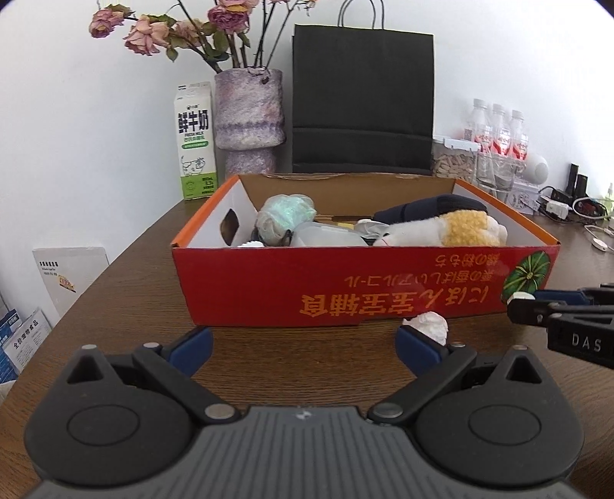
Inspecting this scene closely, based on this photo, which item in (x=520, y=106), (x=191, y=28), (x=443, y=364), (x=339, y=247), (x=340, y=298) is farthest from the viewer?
(x=520, y=106)

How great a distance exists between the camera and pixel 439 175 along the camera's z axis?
47.9 centimetres

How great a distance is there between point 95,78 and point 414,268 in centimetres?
79.8

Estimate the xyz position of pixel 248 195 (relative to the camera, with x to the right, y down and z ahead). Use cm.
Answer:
(-7.6, -8.4, 38.0)

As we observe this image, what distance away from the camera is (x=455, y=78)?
18.59 inches

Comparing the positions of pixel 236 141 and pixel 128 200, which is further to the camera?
pixel 128 200

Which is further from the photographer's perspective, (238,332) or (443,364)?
(238,332)

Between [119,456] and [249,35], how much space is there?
611mm

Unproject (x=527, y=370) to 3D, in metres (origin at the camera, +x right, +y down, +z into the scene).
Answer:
(0.073, 0.037, 0.067)

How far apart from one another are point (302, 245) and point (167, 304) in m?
0.13

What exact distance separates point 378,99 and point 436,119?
7.54 inches

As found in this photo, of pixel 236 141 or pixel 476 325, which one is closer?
pixel 476 325

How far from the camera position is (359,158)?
0.47 meters

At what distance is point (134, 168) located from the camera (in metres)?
0.58

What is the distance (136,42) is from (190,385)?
0.45m

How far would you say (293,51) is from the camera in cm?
39.0

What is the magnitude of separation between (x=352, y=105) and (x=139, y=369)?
0.48 metres

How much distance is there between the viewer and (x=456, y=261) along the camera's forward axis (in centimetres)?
17.9

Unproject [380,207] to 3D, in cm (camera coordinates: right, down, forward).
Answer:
(10.6, -7.0, 39.0)

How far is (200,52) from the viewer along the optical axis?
36.7 cm

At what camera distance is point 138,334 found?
198mm

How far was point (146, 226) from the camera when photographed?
65.3 cm

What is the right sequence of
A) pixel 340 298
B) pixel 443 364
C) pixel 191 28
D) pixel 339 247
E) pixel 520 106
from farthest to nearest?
pixel 520 106
pixel 191 28
pixel 340 298
pixel 339 247
pixel 443 364
